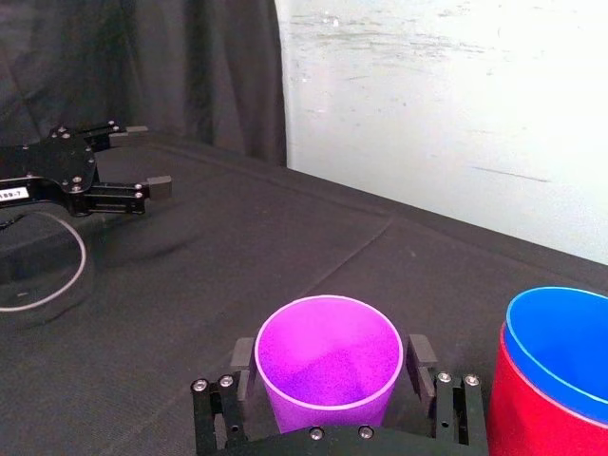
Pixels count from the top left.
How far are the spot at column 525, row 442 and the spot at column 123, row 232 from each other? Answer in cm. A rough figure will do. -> approx. 40 cm
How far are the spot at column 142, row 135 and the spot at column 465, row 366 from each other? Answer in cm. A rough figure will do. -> approx. 33 cm
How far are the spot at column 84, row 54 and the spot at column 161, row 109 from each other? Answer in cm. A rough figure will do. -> approx. 16 cm
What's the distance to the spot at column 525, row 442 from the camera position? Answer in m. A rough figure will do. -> approx. 0.16 m
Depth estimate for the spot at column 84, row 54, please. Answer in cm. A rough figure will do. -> approx. 63 cm
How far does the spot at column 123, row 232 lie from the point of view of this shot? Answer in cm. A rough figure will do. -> approx. 41 cm
